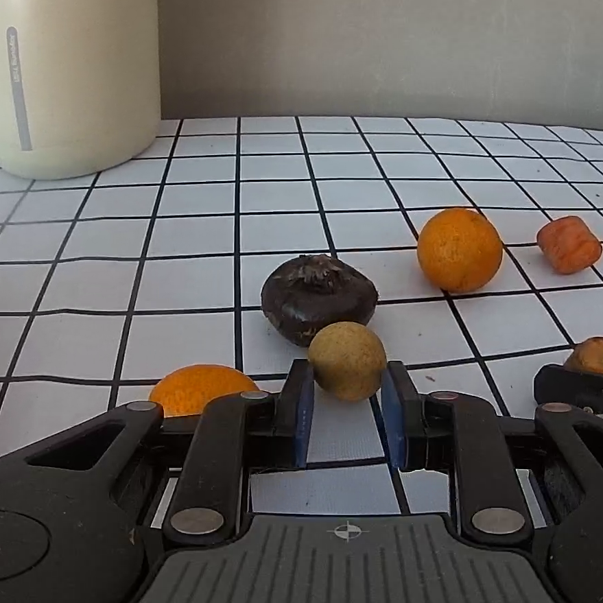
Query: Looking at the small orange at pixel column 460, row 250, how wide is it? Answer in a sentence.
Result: The width across the small orange at pixel column 460, row 250 works out to 3.9 cm.
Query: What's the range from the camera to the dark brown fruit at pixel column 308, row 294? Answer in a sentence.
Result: Measured from the camera, the dark brown fruit at pixel column 308, row 294 is 19.3 cm away.
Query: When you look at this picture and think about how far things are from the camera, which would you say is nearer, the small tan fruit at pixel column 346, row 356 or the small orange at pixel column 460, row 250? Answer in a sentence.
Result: Out of the small tan fruit at pixel column 346, row 356 and the small orange at pixel column 460, row 250, closest to the camera is the small tan fruit.
